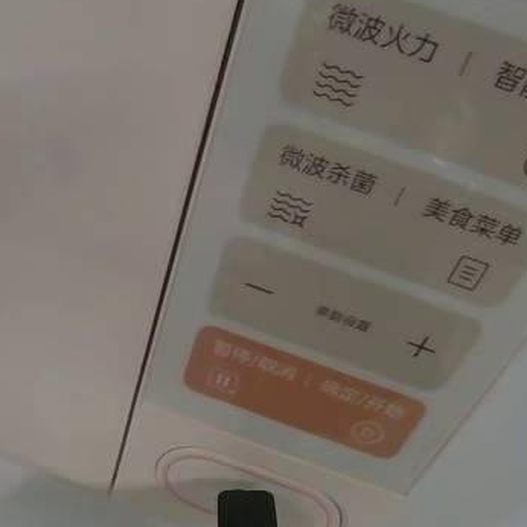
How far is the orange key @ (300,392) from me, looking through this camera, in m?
0.150 m
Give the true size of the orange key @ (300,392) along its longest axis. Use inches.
2.3 in
